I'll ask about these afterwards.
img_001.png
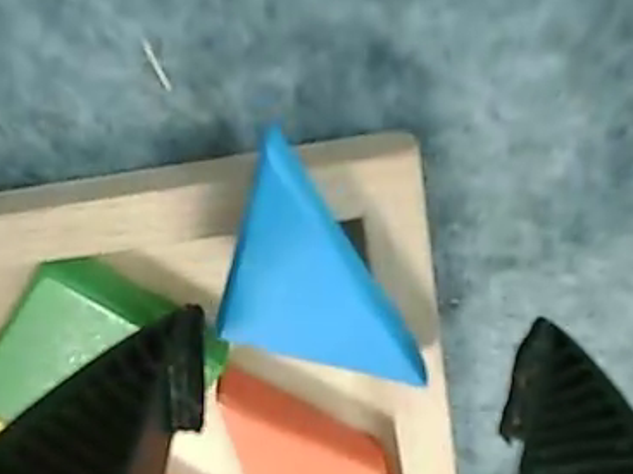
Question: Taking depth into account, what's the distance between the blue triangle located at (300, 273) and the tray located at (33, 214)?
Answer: About 4.3 cm, straight-line.

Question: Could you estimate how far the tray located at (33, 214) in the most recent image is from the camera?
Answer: 12.0 cm.

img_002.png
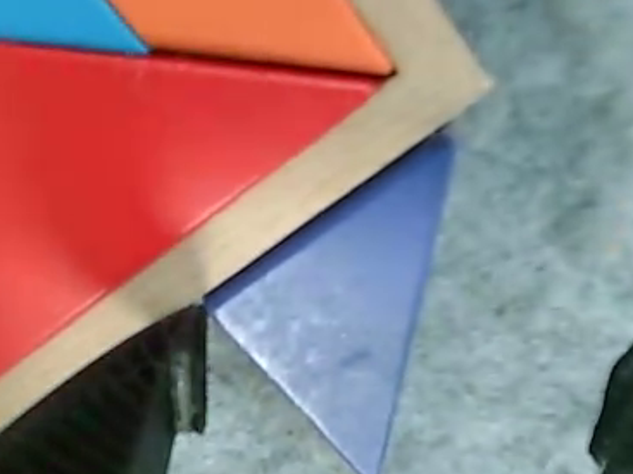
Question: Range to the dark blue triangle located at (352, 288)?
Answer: About 12.3 cm.

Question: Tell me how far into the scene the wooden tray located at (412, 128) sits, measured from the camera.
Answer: Looks like 11.2 cm.

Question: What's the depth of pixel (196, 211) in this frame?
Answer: Its depth is about 11.2 cm.

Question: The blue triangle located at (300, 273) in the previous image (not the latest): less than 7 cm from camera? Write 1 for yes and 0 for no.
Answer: 0

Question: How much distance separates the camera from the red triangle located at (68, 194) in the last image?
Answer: Approximately 10.9 cm.

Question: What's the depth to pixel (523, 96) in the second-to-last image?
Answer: 11.8 cm or so.

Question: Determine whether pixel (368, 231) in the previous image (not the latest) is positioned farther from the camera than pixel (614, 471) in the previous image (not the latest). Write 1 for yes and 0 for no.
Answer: 1

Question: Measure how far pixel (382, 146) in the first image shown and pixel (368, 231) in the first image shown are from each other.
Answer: Close to 1.4 cm.

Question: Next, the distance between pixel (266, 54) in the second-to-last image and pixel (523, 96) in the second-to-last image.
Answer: Approximately 3.9 cm.

